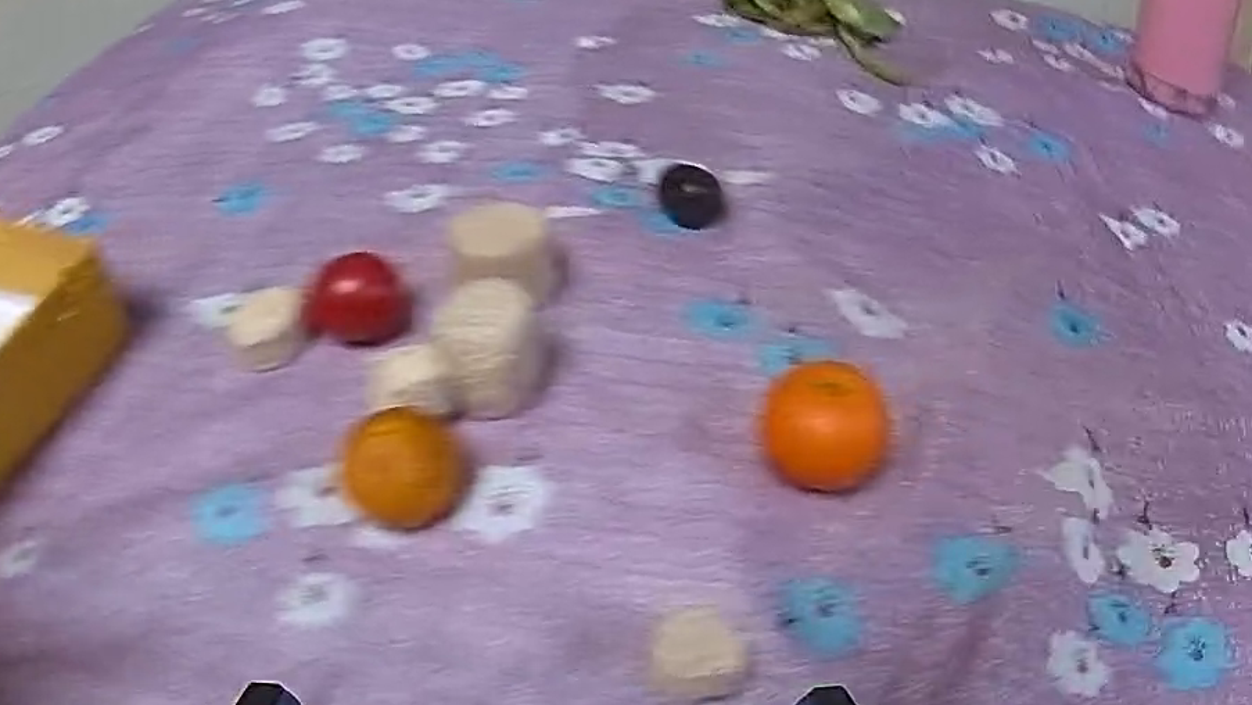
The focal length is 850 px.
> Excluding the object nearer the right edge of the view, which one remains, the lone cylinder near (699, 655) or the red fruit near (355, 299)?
the red fruit
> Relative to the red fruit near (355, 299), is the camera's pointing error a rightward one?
yes
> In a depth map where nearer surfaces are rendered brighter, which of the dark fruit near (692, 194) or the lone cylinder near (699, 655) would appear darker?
the dark fruit
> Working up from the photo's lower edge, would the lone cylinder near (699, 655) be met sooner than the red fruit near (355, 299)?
yes
